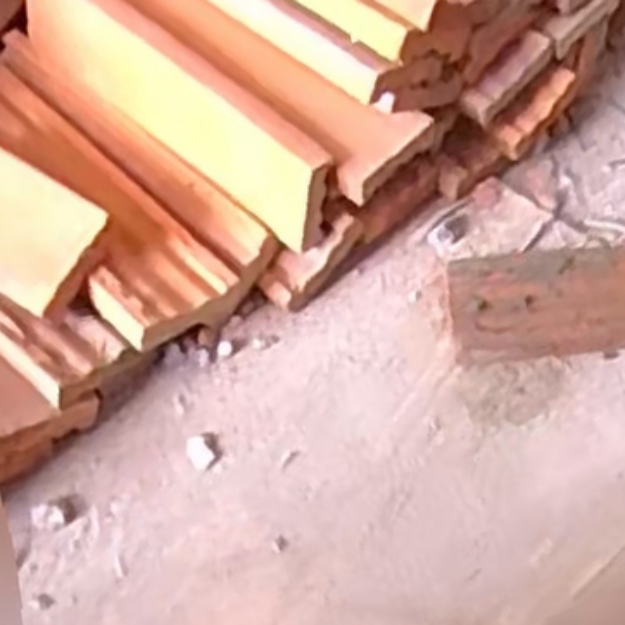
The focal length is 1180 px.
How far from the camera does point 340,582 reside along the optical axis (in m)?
0.567

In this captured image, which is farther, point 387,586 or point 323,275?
point 323,275

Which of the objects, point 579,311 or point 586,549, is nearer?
point 586,549

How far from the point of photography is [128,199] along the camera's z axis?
655mm

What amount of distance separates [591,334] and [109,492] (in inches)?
10.18

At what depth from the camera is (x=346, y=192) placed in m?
0.605

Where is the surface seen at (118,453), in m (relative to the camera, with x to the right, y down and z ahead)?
(-0.097, 0.070, 0.616)

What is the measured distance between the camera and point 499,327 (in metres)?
0.621

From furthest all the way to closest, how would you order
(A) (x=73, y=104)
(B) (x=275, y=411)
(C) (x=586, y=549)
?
1. (A) (x=73, y=104)
2. (B) (x=275, y=411)
3. (C) (x=586, y=549)

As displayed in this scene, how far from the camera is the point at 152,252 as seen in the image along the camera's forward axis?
62.3 cm

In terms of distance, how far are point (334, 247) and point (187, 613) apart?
0.662 ft

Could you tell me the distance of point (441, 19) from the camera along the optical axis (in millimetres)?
581

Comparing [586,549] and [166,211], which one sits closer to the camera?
[586,549]

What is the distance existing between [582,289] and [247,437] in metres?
0.192

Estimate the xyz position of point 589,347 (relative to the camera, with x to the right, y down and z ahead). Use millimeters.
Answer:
(147, 19, 616)

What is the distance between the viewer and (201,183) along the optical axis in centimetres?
64.1

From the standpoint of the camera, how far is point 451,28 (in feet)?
1.946

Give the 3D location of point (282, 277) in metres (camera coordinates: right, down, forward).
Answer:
(-0.016, -0.019, 0.643)

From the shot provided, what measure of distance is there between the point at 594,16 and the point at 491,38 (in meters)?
0.089

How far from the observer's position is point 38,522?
0.597 meters

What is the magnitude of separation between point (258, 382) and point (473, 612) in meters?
0.164

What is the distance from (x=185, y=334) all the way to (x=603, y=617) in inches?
10.08

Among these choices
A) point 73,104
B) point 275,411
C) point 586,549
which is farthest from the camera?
point 73,104
